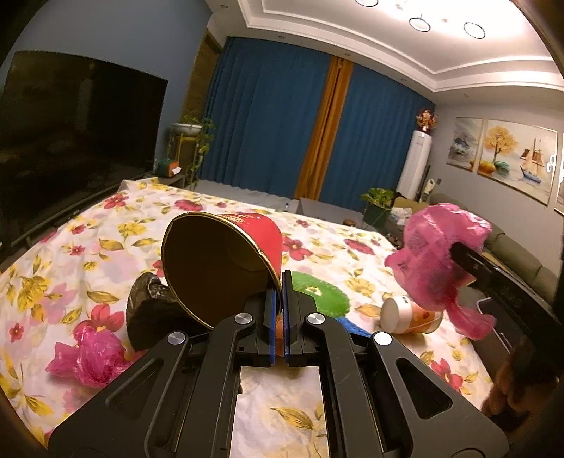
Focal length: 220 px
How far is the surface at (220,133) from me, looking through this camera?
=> Approximately 2.845 metres.
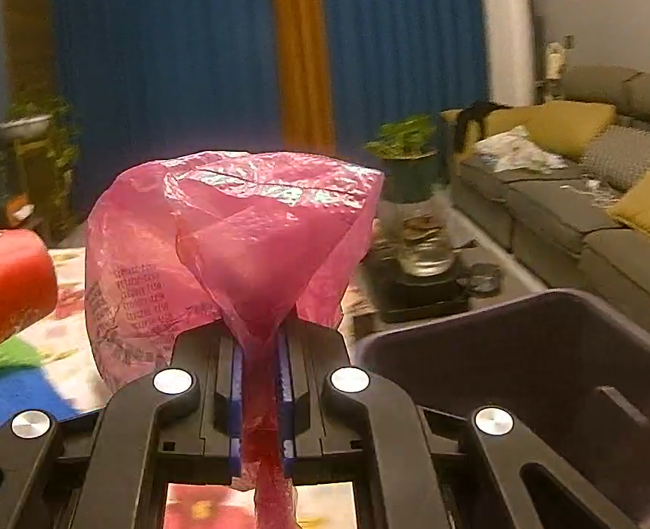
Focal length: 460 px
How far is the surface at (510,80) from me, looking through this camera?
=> Approximately 2.848 metres.
